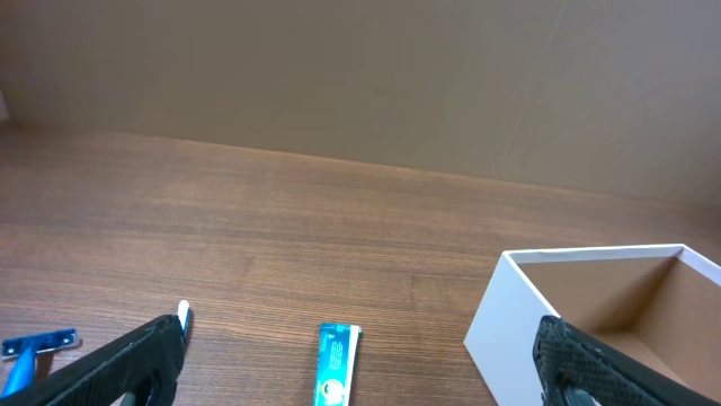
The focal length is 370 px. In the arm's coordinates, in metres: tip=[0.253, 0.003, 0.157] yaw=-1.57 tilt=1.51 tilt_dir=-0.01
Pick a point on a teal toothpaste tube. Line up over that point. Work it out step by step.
Teal toothpaste tube: pixel (339, 334)
Where the gripper would land: below the image
Offset right in the image ≈ 0.006 m
Offset up in the image ≈ 0.138 m
Image right, in the arm's axes = (cos(yaw), sin(yaw)) = (cos(-1.57), sin(-1.57)) = (0.001, -1.000)
Image up, in the arm's axes = (-sin(yaw), cos(yaw)) = (1.000, 0.001)
Move = offset right × image right + offset up × image up = 0.006 × (0.001, -1.000) + 0.138 × (1.000, 0.001) = (0.138, -0.006) m
New position = tip + move = (0.253, 0.003) + (0.138, -0.006) = (0.391, -0.003) m
Distance to move = √(0.138² + (-0.006)²) = 0.138 m
Lined up to begin with (within 0.02 m)? 0.138 ≥ 0.02, so no
